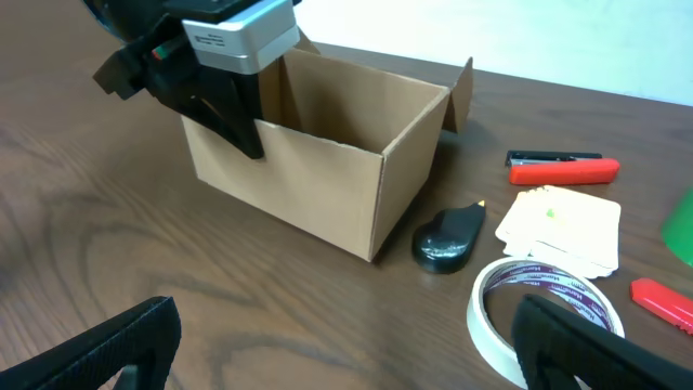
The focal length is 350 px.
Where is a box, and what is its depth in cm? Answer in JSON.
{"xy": [350, 126], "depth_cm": 36.2}
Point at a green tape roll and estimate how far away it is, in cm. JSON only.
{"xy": [677, 229], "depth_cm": 28.5}
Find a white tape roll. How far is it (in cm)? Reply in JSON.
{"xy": [511, 270], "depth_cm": 26.0}
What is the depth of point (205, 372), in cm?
23.4
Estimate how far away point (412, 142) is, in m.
0.24
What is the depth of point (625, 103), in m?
0.48
